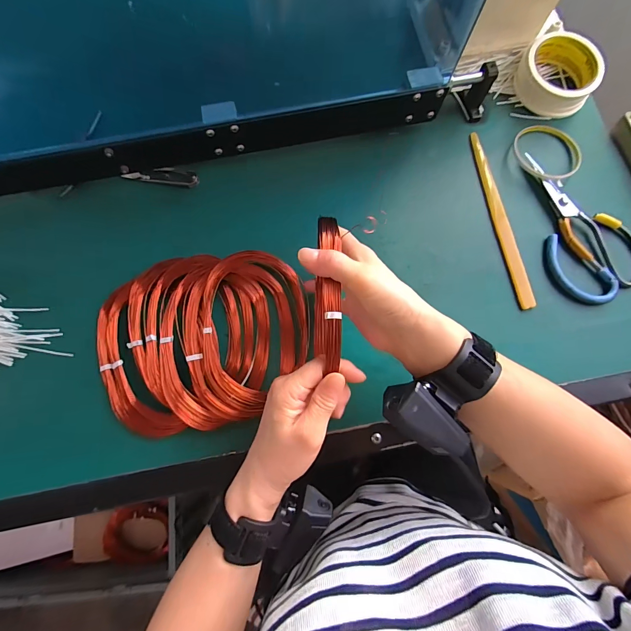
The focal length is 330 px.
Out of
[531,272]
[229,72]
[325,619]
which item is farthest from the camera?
[229,72]

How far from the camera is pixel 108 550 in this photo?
2.666ft

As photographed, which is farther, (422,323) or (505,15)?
(505,15)

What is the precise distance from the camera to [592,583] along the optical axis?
21.6 centimetres

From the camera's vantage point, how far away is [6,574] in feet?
2.680

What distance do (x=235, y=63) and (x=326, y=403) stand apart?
0.445 m

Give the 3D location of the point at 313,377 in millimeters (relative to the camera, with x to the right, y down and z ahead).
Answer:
(-2, 48, 255)

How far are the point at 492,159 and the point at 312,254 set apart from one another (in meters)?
0.324

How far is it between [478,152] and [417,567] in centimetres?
43.9

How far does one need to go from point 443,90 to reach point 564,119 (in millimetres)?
215

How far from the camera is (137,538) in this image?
82.3 cm

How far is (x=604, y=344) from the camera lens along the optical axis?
35.8 cm

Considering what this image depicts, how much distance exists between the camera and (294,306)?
36.5 centimetres

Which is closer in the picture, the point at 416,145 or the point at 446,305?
the point at 446,305

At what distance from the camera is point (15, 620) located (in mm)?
960

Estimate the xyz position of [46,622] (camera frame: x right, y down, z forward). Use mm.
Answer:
(-801, 914, 977)

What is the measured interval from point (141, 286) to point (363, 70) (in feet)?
1.317

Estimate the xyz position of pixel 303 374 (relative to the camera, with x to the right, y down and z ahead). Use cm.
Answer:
(-0.9, 4.5, 25.4)

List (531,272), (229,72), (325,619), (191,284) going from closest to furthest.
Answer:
(325,619), (191,284), (531,272), (229,72)

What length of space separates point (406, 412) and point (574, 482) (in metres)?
0.131

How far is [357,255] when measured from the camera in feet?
0.905

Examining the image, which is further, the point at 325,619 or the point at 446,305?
the point at 446,305

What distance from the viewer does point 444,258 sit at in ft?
1.269
